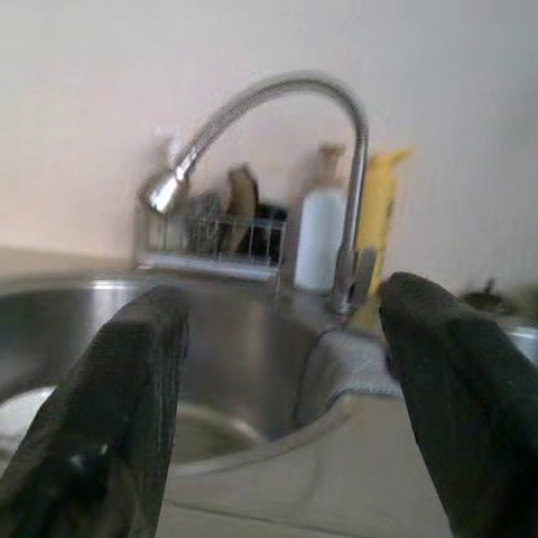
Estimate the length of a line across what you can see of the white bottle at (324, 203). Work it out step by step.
Actual size ≈ 18.9 cm
Edge pixels: (313, 291), (332, 145)
Size in the image = √((332 - 313)² + (291 - 145)²) = 147 px
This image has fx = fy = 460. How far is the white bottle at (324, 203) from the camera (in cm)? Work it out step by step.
Depth = focal length × actual size / size in the image = 460 × 18.9 / 147 = 59.1 cm
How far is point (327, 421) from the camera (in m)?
0.286
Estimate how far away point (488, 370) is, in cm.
6.3
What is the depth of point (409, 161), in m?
0.594
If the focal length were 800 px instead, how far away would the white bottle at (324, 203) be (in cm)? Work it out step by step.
Depth = focal length × actual size / size in the image = 800 × 18.9 / 147 = 102.9 cm
